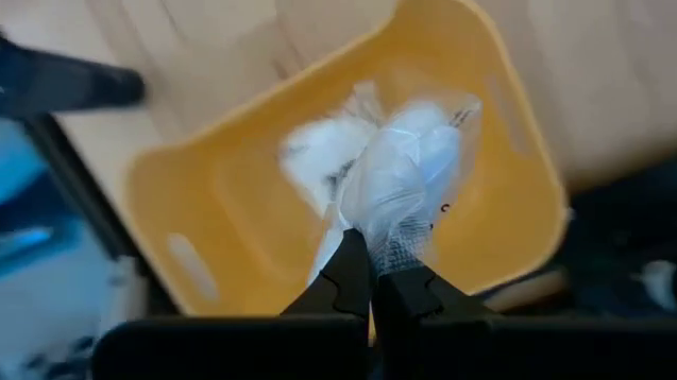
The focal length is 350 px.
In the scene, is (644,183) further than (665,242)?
Yes

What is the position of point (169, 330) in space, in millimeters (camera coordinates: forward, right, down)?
(33, -16, 14)

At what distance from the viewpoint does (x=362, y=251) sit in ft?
0.289

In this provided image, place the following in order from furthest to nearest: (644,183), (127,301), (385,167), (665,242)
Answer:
(127,301) > (644,183) > (665,242) > (385,167)

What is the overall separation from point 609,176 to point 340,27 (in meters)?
0.203

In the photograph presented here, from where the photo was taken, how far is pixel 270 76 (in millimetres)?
234

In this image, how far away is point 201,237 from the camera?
0.221m

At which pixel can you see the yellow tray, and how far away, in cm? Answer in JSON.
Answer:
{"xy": [510, 158], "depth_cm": 18.7}

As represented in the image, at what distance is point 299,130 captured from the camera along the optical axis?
0.708 ft

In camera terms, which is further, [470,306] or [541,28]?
[541,28]

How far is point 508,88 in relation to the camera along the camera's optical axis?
150 millimetres

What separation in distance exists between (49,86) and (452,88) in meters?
0.223

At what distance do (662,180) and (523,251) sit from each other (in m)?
0.115

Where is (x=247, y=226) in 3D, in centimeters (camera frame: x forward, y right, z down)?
(25.8, -6.9, 2.7)

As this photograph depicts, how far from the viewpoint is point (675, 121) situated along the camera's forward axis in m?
0.216

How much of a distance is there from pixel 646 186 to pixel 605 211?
26mm

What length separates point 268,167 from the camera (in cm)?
24.7

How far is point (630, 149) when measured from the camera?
8.75 inches
